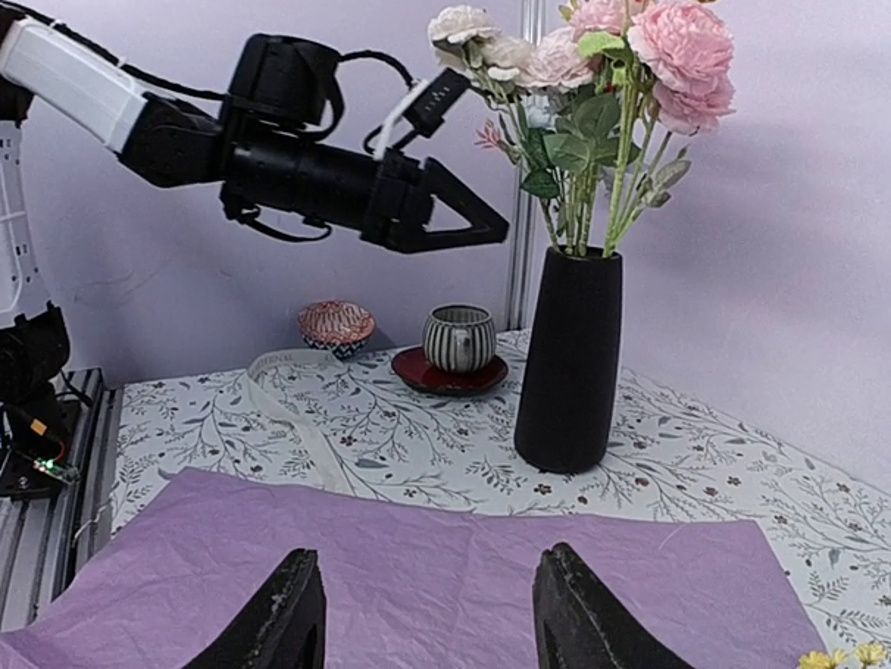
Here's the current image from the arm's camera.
<question>how far ahead of the gripper tips is the black vase at (569, 385) along its axis
In centimeters, please. Leave out the unit.</question>
<answer>30.8</answer>
<question>From the jaws, how far left or right is the black vase at (569, 385)? In centimeters, please. Leave out the unit. Count right as positive.</question>
<answer>13.4</answer>
